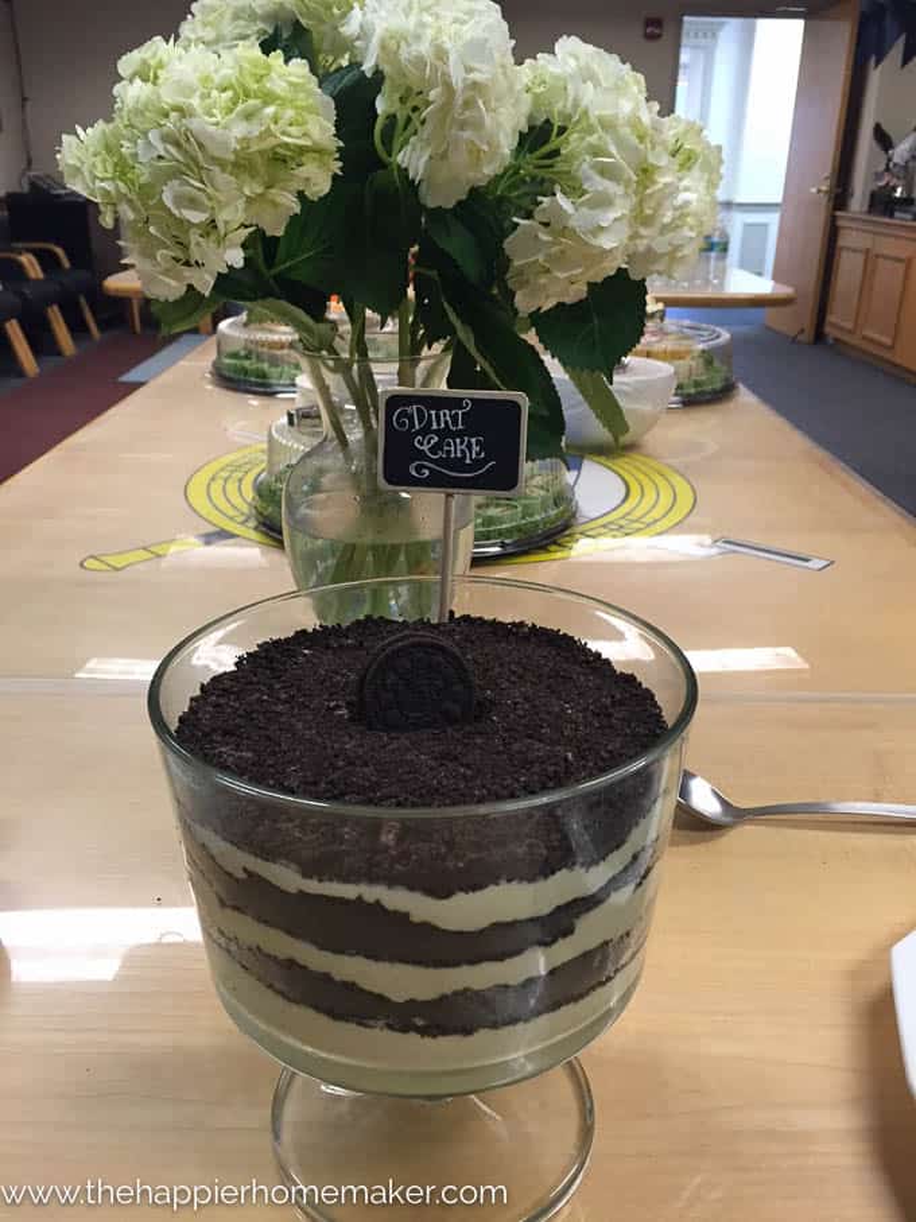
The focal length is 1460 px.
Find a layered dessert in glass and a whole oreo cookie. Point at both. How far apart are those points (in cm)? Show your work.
Layered dessert in glass: pixel (426, 833), depth ≈ 55.1 cm
Whole oreo cookie: pixel (416, 686), depth ≈ 62.6 cm
Offset across the image ≈ 5.2 cm
Depth offset = 62.6 - 55.1 = 7.5 cm
Total distance = √(offset across the image² + depth offset²) = √(5.2² + 7.5²) = 9.1 cm
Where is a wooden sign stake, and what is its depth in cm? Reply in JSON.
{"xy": [446, 555], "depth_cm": 70.4}
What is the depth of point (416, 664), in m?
0.624
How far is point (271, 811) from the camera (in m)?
0.562
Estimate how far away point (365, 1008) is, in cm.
58.3
